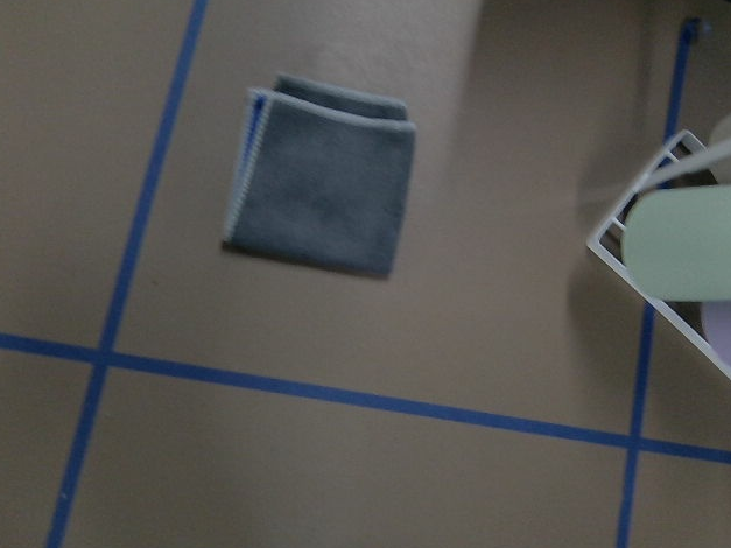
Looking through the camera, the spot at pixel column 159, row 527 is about 36.3 centimetres away.
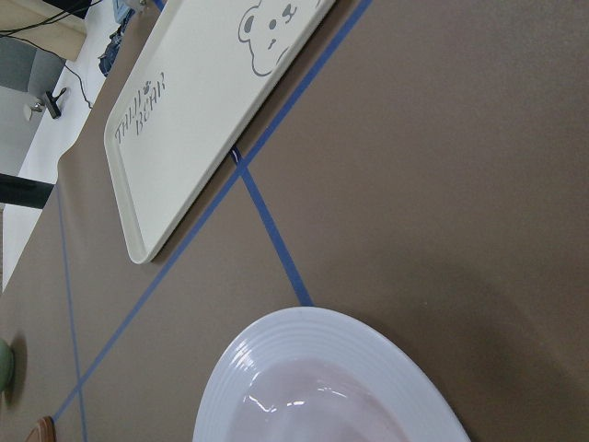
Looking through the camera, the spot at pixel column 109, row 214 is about 58.2 centimetres away.
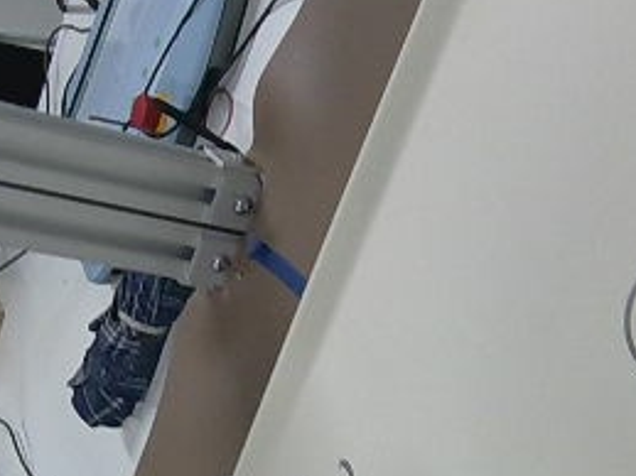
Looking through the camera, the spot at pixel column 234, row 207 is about 57.6 centimetres away.
